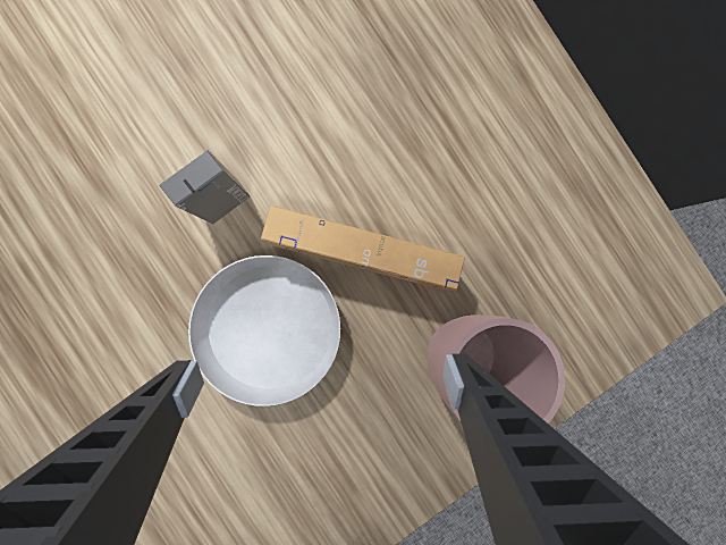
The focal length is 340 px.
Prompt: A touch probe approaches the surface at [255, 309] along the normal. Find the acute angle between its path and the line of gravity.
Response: about 0°

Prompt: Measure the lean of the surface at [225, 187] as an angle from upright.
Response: about 0°

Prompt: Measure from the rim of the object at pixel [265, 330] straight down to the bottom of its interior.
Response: about 1.8 centimetres

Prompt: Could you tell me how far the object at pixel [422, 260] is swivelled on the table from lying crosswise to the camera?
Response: about 14°

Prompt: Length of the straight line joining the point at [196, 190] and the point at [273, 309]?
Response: about 10.0 centimetres

